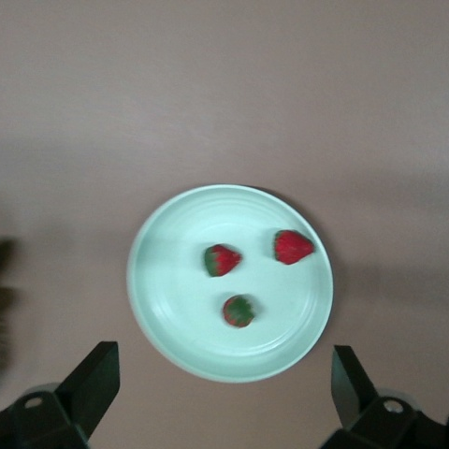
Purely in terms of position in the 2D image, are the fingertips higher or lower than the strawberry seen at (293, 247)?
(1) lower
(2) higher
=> 1
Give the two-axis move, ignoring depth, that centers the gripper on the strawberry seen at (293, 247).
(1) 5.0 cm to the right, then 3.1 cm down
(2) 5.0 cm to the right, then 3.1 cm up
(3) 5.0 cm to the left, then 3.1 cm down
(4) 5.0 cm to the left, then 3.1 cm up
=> 2
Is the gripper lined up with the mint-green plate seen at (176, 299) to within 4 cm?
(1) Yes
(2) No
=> 2
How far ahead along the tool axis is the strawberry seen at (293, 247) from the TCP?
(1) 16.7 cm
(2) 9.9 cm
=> 1
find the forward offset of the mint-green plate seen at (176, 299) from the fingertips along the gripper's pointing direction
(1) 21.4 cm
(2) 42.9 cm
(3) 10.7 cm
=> 1
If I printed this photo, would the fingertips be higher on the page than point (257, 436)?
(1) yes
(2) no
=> 1
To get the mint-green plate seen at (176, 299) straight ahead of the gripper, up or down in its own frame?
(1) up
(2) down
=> 2
